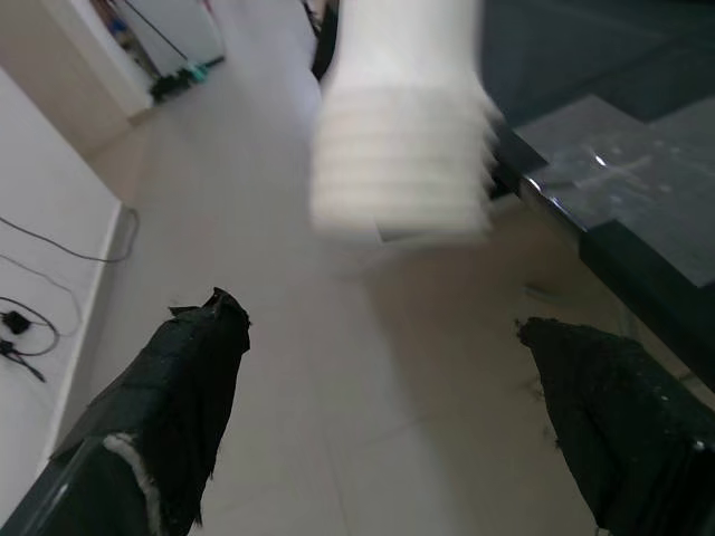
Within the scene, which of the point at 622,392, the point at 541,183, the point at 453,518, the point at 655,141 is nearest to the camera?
the point at 622,392

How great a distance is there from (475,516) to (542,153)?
0.717m

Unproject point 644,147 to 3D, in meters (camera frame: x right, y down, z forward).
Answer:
(0.135, -0.058, 0.214)

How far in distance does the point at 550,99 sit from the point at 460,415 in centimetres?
73.1

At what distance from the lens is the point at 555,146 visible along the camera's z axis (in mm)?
248

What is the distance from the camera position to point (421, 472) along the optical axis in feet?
2.735

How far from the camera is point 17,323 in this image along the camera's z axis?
1.153 meters

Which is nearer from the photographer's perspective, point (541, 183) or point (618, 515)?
point (618, 515)

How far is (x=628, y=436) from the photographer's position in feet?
0.225

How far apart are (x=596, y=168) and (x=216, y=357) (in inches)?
8.59

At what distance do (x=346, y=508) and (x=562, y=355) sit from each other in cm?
85.8

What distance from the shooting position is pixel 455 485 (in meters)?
0.806

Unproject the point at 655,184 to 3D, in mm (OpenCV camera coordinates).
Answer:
(134, -39, 205)

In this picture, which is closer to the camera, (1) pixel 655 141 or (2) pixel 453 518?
(1) pixel 655 141

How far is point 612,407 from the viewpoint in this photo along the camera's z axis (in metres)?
0.072

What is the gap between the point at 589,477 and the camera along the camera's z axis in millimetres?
78

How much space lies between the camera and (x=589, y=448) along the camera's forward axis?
78 mm

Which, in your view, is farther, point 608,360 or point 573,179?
point 573,179

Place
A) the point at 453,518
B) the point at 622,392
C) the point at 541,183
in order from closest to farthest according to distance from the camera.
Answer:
the point at 622,392
the point at 541,183
the point at 453,518

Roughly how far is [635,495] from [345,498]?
2.855ft

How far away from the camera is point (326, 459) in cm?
90.0

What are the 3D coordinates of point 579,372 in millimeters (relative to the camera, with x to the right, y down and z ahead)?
(39, 18, 81)

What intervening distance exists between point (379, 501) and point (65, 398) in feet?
2.975
